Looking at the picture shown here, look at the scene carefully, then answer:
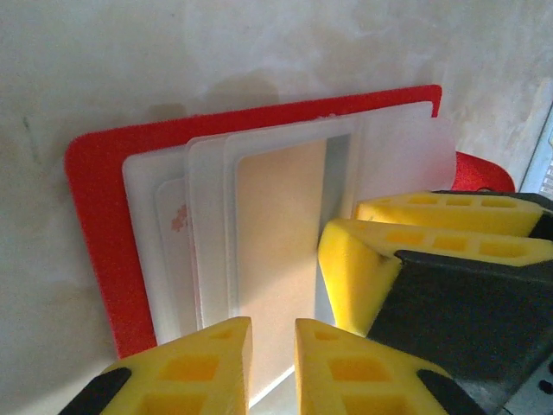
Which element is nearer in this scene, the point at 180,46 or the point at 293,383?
the point at 180,46

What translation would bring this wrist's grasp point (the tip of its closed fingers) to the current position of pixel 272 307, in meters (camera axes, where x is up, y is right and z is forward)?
(0.002, 0.000, 0.020)

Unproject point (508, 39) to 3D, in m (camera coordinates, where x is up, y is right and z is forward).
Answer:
(0.104, 0.144, 0.204)

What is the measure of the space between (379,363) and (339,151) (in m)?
0.07

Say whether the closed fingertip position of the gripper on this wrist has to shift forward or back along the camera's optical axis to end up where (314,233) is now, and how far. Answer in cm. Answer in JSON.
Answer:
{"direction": "forward", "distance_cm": 2.4}

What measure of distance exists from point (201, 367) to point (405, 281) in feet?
0.17

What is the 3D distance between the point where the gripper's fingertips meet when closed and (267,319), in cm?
2.0

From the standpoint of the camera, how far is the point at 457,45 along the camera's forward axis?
164 mm

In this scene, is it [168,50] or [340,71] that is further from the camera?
[340,71]

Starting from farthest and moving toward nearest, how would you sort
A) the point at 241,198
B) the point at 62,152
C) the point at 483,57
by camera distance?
the point at 483,57
the point at 241,198
the point at 62,152

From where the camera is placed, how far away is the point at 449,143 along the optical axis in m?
0.18

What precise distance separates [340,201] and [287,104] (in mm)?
41

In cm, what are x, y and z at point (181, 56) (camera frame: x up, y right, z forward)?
(3.6, -2.1, 7.8)

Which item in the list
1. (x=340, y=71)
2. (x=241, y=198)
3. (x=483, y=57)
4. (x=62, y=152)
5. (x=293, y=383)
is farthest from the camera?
(x=483, y=57)

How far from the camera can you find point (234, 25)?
8.4cm

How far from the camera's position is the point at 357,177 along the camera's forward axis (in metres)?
0.13

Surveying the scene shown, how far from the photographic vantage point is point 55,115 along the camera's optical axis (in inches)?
2.57

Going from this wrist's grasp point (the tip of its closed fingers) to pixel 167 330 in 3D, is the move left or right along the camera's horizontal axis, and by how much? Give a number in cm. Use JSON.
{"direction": "left", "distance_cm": 2.8}

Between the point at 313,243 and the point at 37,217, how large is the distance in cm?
8.1

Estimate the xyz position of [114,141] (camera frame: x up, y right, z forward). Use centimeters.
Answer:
(1.4, -3.2, 6.9)

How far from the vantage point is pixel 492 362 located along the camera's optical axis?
0.08 meters

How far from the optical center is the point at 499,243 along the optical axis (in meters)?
0.09

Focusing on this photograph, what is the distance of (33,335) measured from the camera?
0.245 ft

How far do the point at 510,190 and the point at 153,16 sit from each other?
0.563ft

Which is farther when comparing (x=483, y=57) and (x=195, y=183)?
(x=483, y=57)

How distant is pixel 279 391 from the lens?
149 mm
